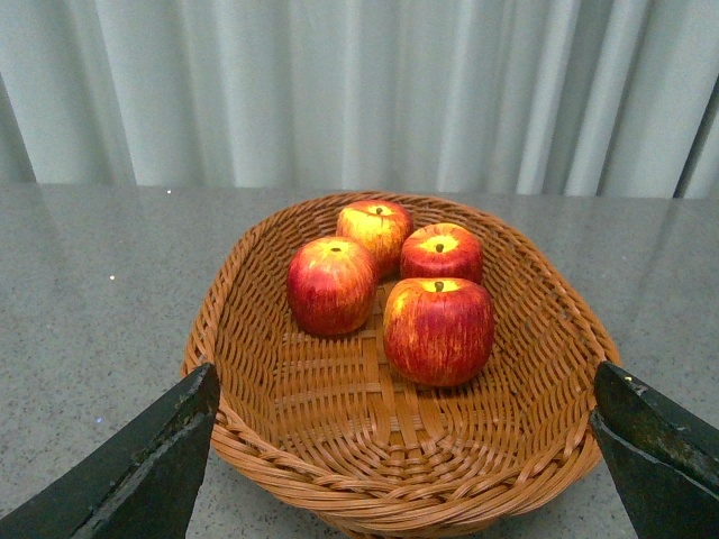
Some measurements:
Checking pixel (616, 74) against the apples @ (437, 328), the farther from the camera turns out to be pixel (616, 74).
Looking at pixel (115, 295) and the apple basket @ (394, 494), the one further back is pixel (115, 295).
Of pixel (63, 314) and pixel (625, 51), the more distant from the viewpoint is pixel (625, 51).
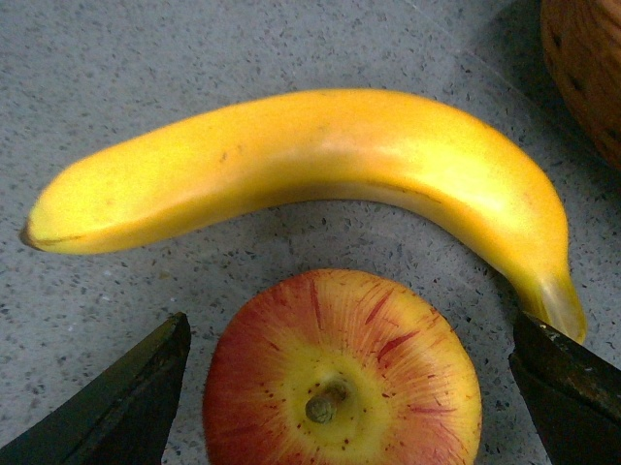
Checking the apple @ (343, 378) against the banana @ (320, 164), the farther from the camera turns out to be the banana.
Looking at pixel (234, 57) and pixel (393, 439), the one further back is pixel (234, 57).
Of pixel (19, 440) and pixel (211, 339), the more distant from the viewpoint is pixel (211, 339).
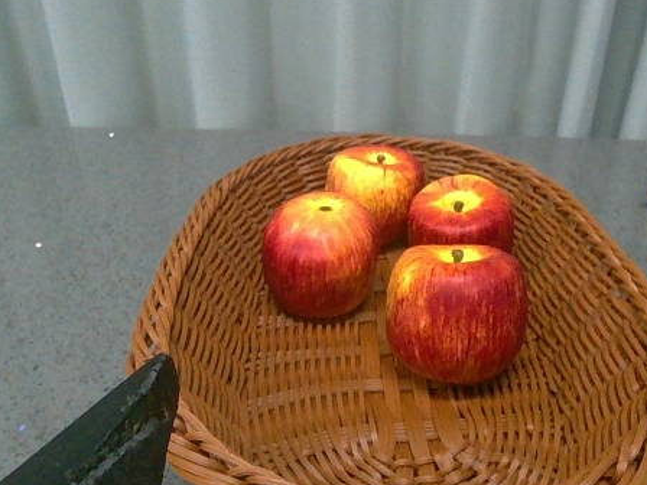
Checking pixel (402, 426) against pixel (282, 58), the farther from the camera turns out to be pixel (282, 58).
Looking at pixel (338, 432) and pixel (569, 9), the one further back is pixel (569, 9).
Of pixel (410, 386) and pixel (161, 5), the more distant from the viewpoint is pixel (161, 5).
